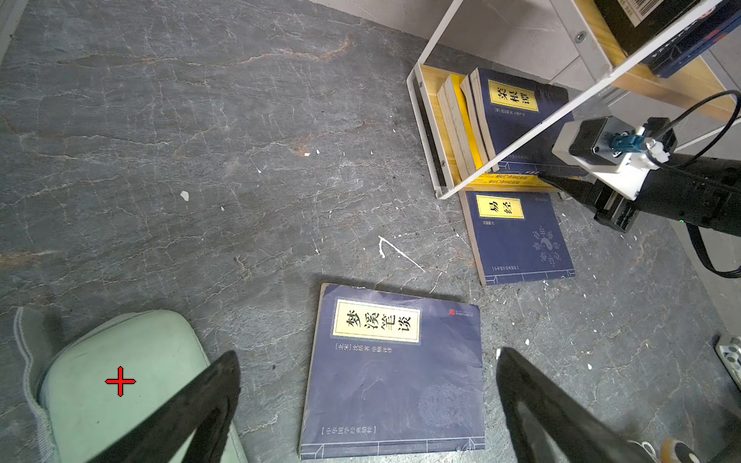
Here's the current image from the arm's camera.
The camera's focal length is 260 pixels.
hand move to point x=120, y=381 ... 154mm to the left, 68mm down, 42mm forward
